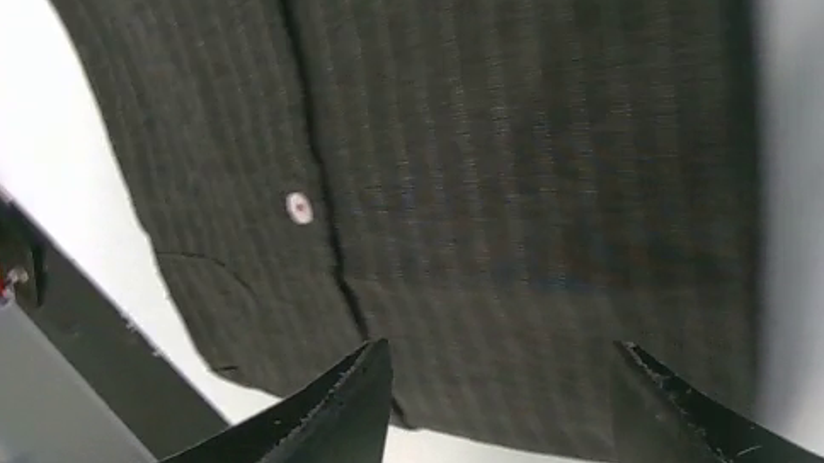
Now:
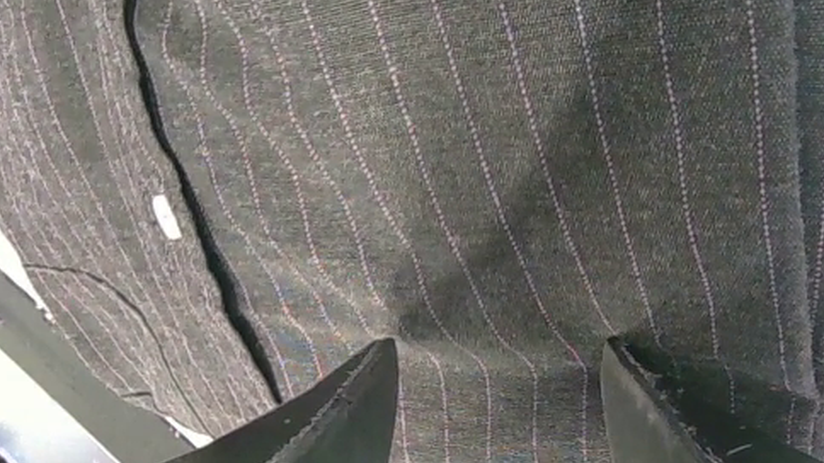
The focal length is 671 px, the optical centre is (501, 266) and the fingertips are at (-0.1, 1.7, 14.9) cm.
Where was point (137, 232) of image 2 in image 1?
[261, 222]
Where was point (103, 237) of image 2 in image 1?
[236, 227]
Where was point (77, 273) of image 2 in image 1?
[203, 258]
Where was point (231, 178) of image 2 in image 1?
[361, 167]
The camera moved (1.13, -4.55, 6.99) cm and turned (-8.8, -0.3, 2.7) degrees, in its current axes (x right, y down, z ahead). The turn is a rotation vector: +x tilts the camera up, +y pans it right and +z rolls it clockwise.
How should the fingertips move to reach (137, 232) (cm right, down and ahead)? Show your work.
Same point in image 1: (261, 222)
Lens distortion: small
Without the rotation = (261, 222) rotated by (8.8, 0.3, -2.7) degrees = (256, 128)
Disparity in x = 256 − 137 = 119 px
Pixels from centre = 256 − 501 = -245 px
Depth = (focal length × move right − pixels from centre × move ahead) ÷ disparity = (671 × 1.13 − (-245) × 6.99) ÷ 119 = (758.23 − (-1712.55)) ÷ 119 = 2470.78 ÷ 119 = 20.8 cm
Right of the camera = (x − centre x) × depth ÷ focal length = (137 − 501) × 20.8 ÷ 671 = -11.3 cm
Down from the camera = (y − centre y) × depth ÷ focal length = (232 − 266) × 20.8 ÷ 671 = -1.1 cm
Offset = (right, down, depth) − fingertips = (-11.3, -1.1, 20.8) − (-0.1, 1.7, 14.9) = (-11.2, -2.8, 5.9) cm
Between the fingers? no
